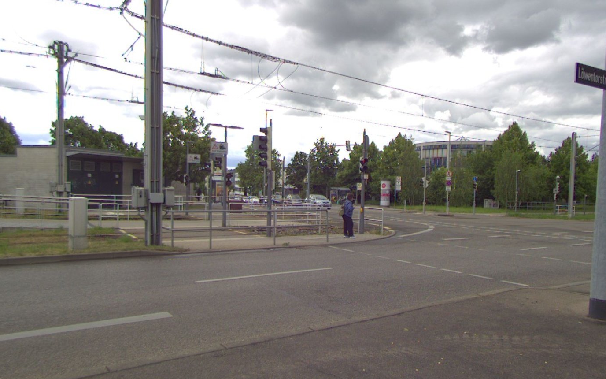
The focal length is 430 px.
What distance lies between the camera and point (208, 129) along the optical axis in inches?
1310

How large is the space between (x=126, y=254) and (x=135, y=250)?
229 mm

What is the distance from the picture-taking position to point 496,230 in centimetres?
1911

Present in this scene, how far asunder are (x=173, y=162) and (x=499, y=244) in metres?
23.7

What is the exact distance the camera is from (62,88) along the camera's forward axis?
21.8m

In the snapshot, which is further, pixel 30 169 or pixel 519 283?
pixel 30 169

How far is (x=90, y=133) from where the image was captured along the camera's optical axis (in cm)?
4982

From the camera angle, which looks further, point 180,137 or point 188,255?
point 180,137

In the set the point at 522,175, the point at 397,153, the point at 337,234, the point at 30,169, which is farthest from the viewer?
the point at 397,153

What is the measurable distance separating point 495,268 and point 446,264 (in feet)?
3.16

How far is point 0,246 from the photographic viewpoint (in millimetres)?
9802

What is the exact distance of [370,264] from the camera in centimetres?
922

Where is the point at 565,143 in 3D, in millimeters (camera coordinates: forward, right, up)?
(67803, 40200, 6670)

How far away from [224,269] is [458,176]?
170 feet

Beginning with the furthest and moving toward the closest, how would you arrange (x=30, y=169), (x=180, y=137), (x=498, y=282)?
(x=180, y=137) → (x=30, y=169) → (x=498, y=282)

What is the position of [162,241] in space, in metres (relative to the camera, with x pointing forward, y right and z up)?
(11.93, -3.92, -1.38)

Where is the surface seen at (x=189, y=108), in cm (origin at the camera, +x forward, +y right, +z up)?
(3299, -868, 596)

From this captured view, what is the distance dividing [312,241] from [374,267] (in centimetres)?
432

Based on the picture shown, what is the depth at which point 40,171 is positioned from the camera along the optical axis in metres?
26.6

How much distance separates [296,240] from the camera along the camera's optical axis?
41.7 feet

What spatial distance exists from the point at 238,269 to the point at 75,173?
23307 millimetres

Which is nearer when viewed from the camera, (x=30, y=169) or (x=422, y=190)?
(x=30, y=169)

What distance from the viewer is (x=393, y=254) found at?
1072 centimetres
